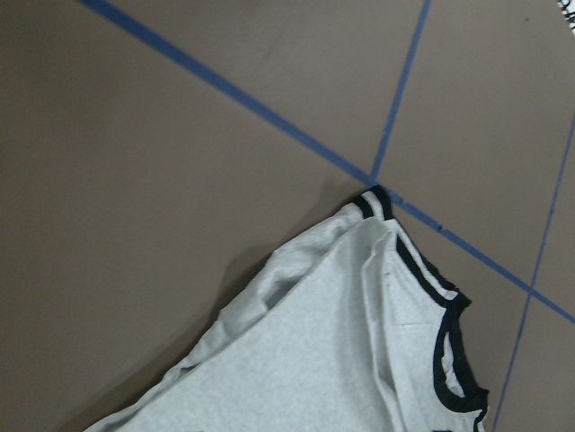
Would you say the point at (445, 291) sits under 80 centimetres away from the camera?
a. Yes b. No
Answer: a.
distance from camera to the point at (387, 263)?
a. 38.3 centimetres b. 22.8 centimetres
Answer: a.
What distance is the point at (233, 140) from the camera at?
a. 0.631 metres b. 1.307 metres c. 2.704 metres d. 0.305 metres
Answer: d.
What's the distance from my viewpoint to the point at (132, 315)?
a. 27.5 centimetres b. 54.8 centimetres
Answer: a.
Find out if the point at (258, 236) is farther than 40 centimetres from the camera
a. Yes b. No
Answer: b.
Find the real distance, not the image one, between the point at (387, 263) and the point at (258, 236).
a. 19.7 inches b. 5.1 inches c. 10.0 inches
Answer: b.
